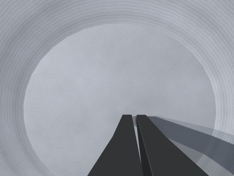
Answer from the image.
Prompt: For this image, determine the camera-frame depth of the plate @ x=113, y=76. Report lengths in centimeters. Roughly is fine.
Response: 13

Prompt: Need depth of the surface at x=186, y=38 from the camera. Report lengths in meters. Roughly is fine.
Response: 0.12

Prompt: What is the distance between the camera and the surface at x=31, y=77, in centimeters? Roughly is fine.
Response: 13

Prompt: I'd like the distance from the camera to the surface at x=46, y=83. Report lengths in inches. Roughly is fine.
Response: 5

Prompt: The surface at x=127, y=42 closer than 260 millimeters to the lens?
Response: Yes.

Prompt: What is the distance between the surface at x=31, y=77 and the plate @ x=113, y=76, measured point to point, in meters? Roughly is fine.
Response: 0.06

